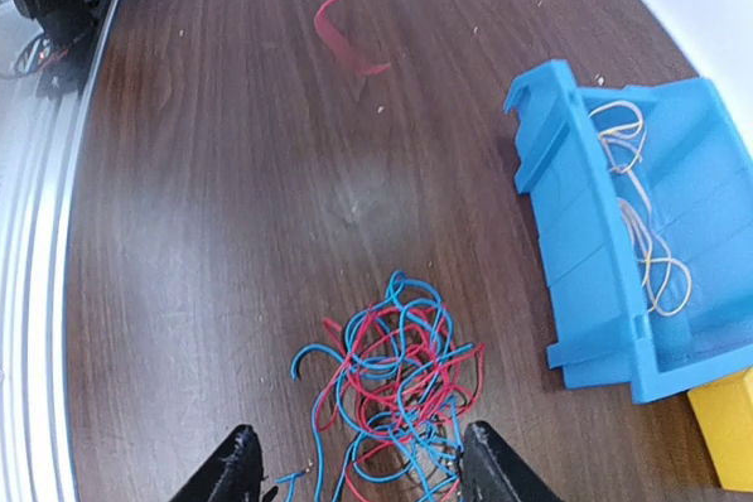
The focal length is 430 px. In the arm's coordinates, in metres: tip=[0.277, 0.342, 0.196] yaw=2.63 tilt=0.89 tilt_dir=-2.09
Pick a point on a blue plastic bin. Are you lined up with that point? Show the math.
Blue plastic bin: at (695, 170)
Going straight down, the gripper lands at: (361, 431)
Gap right in the picture: about 0.265 m
Gap up in the picture: about 0.155 m
Picture right, in the arm's axes = (cos(yaw), sin(yaw)) = (cos(2.63), sin(2.63)) = (-0.872, 0.490)
Picture up, in the arm's axes = (-sin(yaw), cos(yaw)) = (-0.490, -0.872)
Move = gap right * picture right + gap up * picture up = 0.265 * (-0.872, 0.490) + 0.155 * (-0.490, -0.872) = (-0.307, -0.005) m
Target = tip + move = (0.277, 0.342) + (-0.307, -0.005) = (-0.030, 0.337) m
Distance to move = sqrt((-0.307)^2 + (-0.005)^2) = 0.307 m
Lined up (within 0.02 m)? 0.307 >= 0.02, so no
